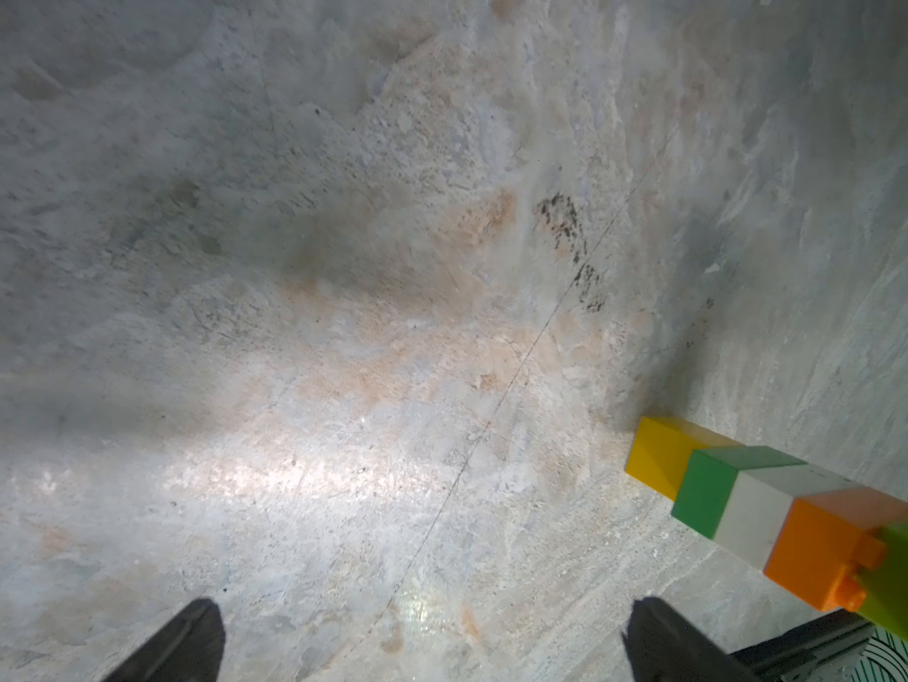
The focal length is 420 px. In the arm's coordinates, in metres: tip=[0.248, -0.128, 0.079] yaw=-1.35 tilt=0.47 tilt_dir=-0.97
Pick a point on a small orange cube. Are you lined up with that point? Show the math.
Small orange cube: pixel (829, 543)
Going straight down, the gripper lands at: (345, 467)
Gap right in the picture ~ 0.149 m
Gap up in the picture ~ -0.018 m
Picture right, in the arm's axes = (cos(yaw), sin(yaw)) = (cos(-1.35), sin(-1.35)) = (0.219, -0.976)
Picture up, in the arm's axes = (-sin(yaw), cos(yaw)) = (0.976, 0.219)
Move = gap right * picture right + gap up * picture up = 0.149 * (0.219, -0.976) + (-0.018) * (0.976, 0.219) = (0.015, -0.149) m
Goal = tip + move = (0.248, -0.128) + (0.015, -0.149) = (0.263, -0.277) m
Length of the move = sqrt(0.015**2 + (-0.149)**2) = 0.150 m
Lined up (within 0.02 m)? 0.150 >= 0.02, so no
